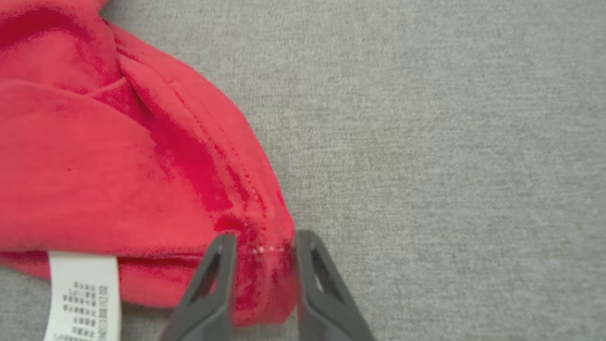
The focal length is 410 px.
### What is the depth value of point 41,169? In cm, please. Answer in a sentence.
I'd estimate 12.0 centimetres.

### Compare point 51,273 with point 388,141: which one is closer to the camera? Answer in a sentence.
That would be point 51,273.

### Straight-line distance, point 388,141 to point 144,78? In cm, please. Tell me briefly.
About 9.2 centimetres.

### point 406,25 or point 595,221 nearer to camera
Answer in a sentence.
The closer one is point 595,221.

### In this picture, how far from the camera is point 144,78? In cm, please. Tell me briefly.
About 14.5 centimetres from the camera.

### How long would a straight line from point 406,25 to point 51,273 be? In cm, please. Tell me briefly.
~18.0 centimetres

### If you measured straight from point 595,221 to point 360,106 with a ruler, what would you get? In cm, please. Tell me briefly.
Looks like 8.6 centimetres.

